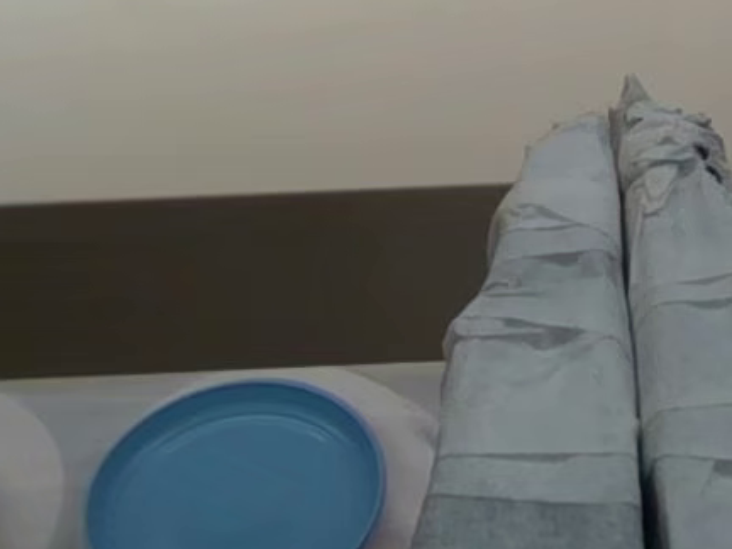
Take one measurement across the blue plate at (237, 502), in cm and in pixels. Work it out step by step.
True size ≈ 19.3 cm
Opposite edges: (87, 502), (382, 502)
Size in the image = 382 - 87 = 295 px
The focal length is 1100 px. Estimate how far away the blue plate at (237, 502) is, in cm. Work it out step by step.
Depth = focal length · true size / size in the image = 1100 · 19.3 / 295 = 72.0 cm
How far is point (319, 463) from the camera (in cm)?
75.1
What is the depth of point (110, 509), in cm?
71.5
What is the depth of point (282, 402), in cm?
78.2
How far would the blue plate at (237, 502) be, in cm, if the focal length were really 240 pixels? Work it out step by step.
Depth = focal length · true size / size in the image = 240 · 19.3 / 295 = 15.7 cm
